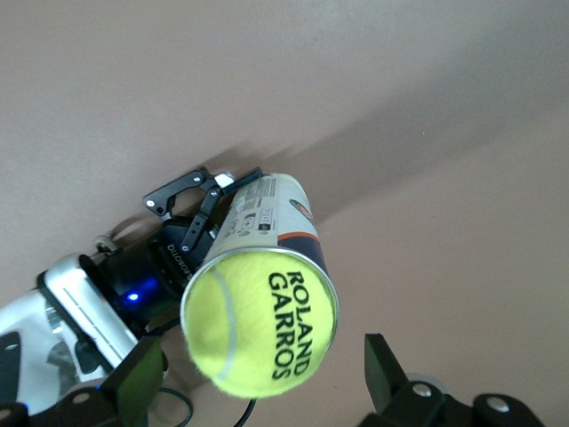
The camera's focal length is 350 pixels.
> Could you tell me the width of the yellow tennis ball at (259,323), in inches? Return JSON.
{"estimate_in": 2.6}
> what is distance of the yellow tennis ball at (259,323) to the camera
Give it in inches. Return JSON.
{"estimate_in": 5.4}
